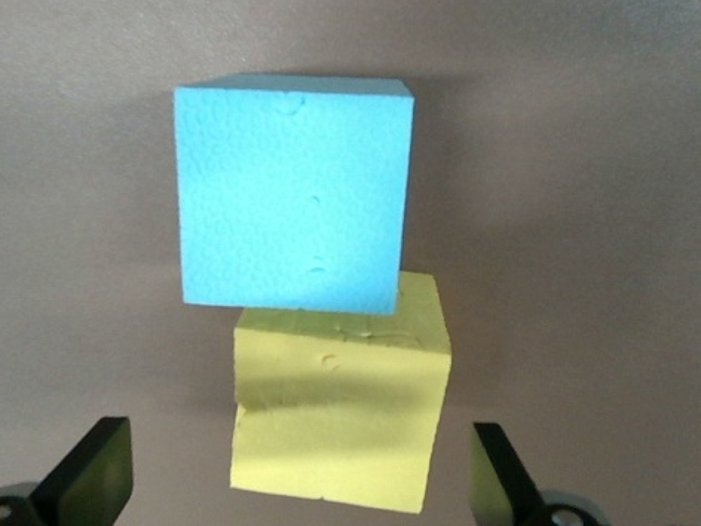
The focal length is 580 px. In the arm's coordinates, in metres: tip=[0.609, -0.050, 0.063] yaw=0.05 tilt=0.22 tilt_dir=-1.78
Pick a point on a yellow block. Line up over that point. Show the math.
Yellow block: pixel (340, 391)
Spot straight below the gripper: (305, 428)
Gap right in the picture ≈ 0.011 m
Gap up in the picture ≈ 0.013 m
Picture right, in the arm's axes = (cos(yaw), sin(yaw)) = (cos(0.05), sin(0.05)) = (0.999, 0.050)
Picture up, in the arm's axes = (-sin(yaw), cos(yaw)) = (-0.050, 0.999)
Move = gap right × picture right + gap up × picture up = 0.011 × (0.999, 0.050) + 0.013 × (-0.050, 0.999) = (0.010, 0.014) m
Target = tip + move = (0.609, -0.050) + (0.010, 0.014) = (0.619, -0.036) m
Distance to move = √(0.010² + 0.014²) = 0.017 m
Lined up already (within 0.02 m)? 0.017 < 0.02, so yes
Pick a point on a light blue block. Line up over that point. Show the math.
Light blue block: pixel (291, 161)
Spot straight below the gripper: (305, 428)
Gap right in the picture ≈ -0.001 m
Gap up in the picture ≈ 0.083 m
Picture right, in the arm's axes = (cos(yaw), sin(yaw)) = (cos(0.05), sin(0.05)) = (0.999, 0.050)
Picture up, in the arm's axes = (-sin(yaw), cos(yaw)) = (-0.050, 0.999)
Move = gap right × picture right + gap up × picture up = -0.001 × (0.999, 0.050) + 0.083 × (-0.050, 0.999) = (-0.005, 0.083) m
Target = tip + move = (0.609, -0.050) + (-0.005, 0.083) = (0.604, 0.033) m
Distance to move = √((-0.005)² + 0.083²) = 0.083 m
Lined up already (within 0.02 m)? 0.083 ≥ 0.02, so no
